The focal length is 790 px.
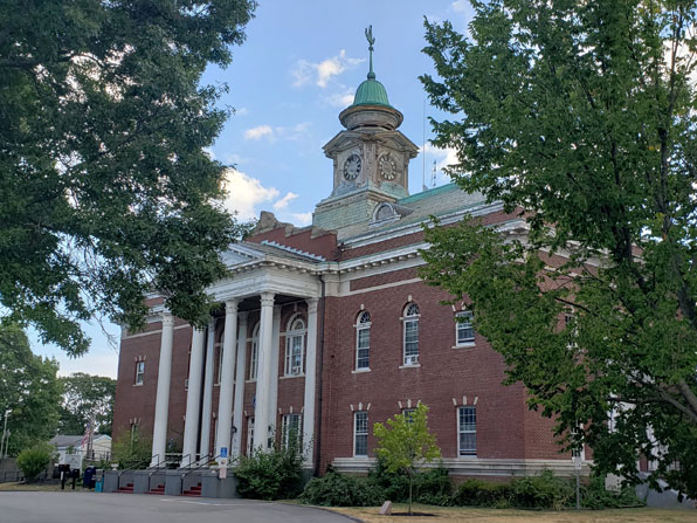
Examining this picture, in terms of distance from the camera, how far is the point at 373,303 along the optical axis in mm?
33979

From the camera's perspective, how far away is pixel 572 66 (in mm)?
13007

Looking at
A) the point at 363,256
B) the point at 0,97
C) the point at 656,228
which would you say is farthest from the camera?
the point at 363,256

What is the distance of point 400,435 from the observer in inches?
968

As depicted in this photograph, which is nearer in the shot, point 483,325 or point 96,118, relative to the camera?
point 483,325

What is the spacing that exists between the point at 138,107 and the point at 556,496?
58.2ft

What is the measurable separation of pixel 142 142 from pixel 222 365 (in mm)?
21086

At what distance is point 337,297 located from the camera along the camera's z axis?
35.5 m

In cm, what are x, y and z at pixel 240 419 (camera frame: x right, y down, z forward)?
(-519, 758, 3787)

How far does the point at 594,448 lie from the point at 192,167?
33.4 ft

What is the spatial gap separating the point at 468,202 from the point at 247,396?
14022 millimetres

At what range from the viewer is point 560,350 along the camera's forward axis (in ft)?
40.7

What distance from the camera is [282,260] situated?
3407 centimetres

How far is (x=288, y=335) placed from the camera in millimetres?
37478

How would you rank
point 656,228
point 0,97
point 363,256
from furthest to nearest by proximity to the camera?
point 363,256
point 0,97
point 656,228

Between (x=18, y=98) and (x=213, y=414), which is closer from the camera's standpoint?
(x=18, y=98)

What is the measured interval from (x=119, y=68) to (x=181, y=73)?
5.98 feet

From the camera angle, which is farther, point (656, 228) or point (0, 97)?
point (0, 97)

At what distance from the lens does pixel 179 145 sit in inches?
676

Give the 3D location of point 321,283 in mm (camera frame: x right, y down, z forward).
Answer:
(-1244, 1005, 35710)

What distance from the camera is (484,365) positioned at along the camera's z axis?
29.1 m

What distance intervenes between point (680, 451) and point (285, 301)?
2528 cm

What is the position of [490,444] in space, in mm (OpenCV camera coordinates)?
(5082, 6526, 28292)
